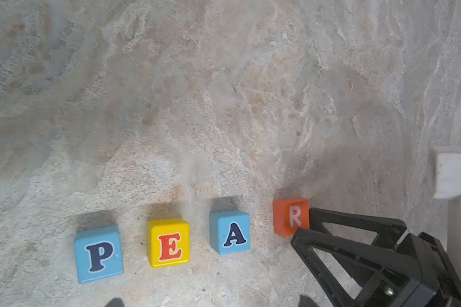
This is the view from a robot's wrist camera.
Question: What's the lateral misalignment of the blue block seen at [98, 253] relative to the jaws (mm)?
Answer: 76 millimetres left

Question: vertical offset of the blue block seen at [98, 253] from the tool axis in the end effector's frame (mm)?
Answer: 42 millimetres down

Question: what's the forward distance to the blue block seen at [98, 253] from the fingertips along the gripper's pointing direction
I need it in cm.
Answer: ~6.2 centimetres

